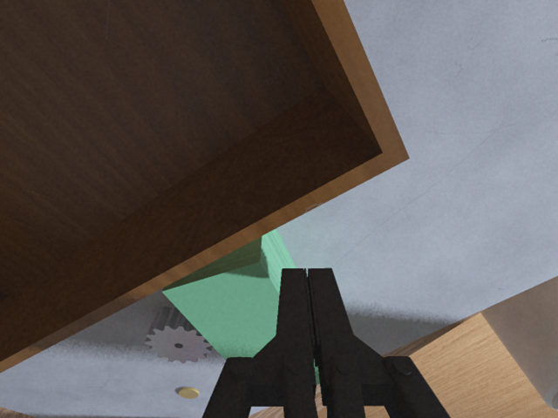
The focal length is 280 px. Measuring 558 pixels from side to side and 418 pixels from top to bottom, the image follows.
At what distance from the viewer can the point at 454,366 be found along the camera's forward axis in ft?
4.611

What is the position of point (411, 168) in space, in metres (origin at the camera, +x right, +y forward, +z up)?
(0.065, 0.135, 0.020)

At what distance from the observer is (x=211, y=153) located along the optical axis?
12.8 centimetres

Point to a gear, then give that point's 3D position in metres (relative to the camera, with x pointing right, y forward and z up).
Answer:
(176, 337), at (-0.067, 0.181, -0.085)

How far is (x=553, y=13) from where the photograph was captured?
102mm

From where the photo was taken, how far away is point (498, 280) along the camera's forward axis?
177 millimetres

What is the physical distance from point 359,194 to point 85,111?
0.431 ft

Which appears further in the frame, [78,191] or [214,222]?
[78,191]

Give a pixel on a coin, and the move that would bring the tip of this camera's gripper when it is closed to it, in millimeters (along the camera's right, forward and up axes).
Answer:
(188, 393), offset (-94, 145, -142)

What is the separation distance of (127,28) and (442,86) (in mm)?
126

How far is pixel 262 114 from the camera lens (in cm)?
11.8

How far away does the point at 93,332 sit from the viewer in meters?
0.207

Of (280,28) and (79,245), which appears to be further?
(79,245)

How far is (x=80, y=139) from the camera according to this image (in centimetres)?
12.4

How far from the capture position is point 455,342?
1.294 metres

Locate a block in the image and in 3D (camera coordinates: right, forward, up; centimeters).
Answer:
(236, 297), at (-1.9, 12.1, -3.9)

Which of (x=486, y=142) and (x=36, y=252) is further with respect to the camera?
(x=36, y=252)

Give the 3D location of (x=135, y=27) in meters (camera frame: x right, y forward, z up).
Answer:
(-0.053, 0.101, 0.067)

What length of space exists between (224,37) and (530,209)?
17.4 centimetres

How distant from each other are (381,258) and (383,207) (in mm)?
37
